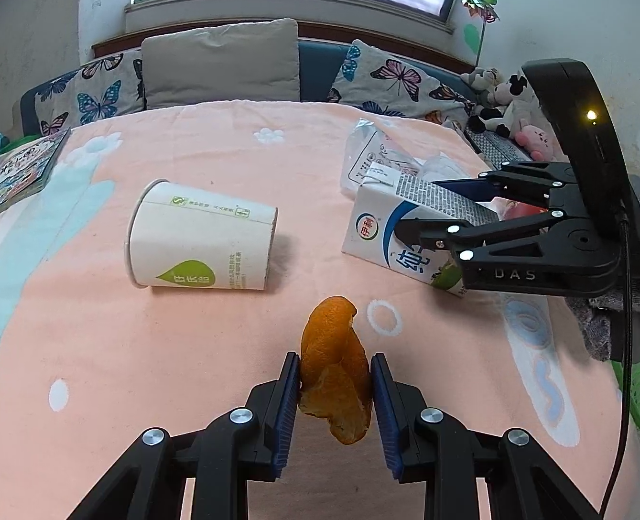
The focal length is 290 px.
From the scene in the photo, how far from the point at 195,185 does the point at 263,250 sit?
0.503 feet

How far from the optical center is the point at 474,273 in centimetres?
12.8

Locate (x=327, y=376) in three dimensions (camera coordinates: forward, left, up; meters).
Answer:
(0.100, -0.002, -0.042)

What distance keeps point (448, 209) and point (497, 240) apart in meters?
0.053

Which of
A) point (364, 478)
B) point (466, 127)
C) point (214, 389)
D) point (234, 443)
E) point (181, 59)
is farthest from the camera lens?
point (466, 127)

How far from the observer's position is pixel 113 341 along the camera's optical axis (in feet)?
0.496

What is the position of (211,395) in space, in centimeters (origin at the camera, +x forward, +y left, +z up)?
(14.2, 6.1, -7.3)

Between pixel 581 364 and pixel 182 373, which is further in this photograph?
pixel 581 364

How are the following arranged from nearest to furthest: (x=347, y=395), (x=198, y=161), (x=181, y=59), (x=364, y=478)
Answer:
1. (x=347, y=395)
2. (x=364, y=478)
3. (x=198, y=161)
4. (x=181, y=59)

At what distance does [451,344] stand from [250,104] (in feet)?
1.424

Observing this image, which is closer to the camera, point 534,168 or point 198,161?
point 534,168

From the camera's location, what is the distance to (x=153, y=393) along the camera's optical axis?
13.6 cm

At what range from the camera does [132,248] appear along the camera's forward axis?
0.455 ft

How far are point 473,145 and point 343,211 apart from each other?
3.793ft

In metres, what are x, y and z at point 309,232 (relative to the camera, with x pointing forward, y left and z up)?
(0.237, 0.008, 0.022)

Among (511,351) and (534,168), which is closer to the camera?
(534,168)

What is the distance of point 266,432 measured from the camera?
0.068 m

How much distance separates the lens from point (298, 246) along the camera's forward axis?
226 millimetres

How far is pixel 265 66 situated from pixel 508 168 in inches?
38.27

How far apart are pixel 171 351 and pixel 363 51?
118.0 cm

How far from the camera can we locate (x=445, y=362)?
0.577 feet

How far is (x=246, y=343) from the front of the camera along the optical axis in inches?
6.57

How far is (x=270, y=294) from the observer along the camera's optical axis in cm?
19.3
